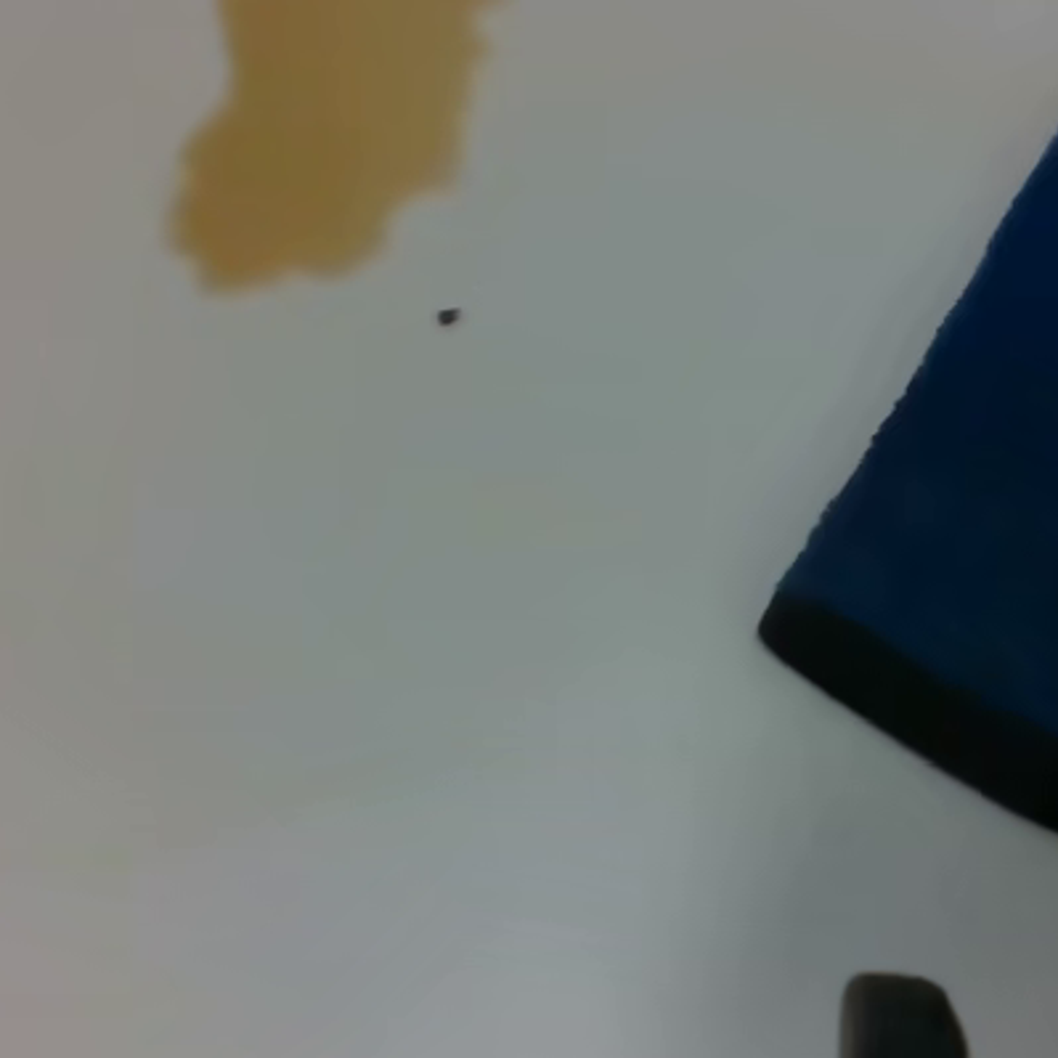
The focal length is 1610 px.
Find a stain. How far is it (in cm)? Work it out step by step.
Pixel: (338, 125)
Opposite edges: (208, 122), (457, 162)
Size in pixels = √((457 - 208)² + (162 - 122)²) = 252 px
True size ≈ 5.2 cm
Distance from the camera = focal length · true size / size in pixels = 1610 · 5.2 / 252 = 33.2 cm
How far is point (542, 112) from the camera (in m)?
0.330
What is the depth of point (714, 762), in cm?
30.5
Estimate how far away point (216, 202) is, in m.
0.330
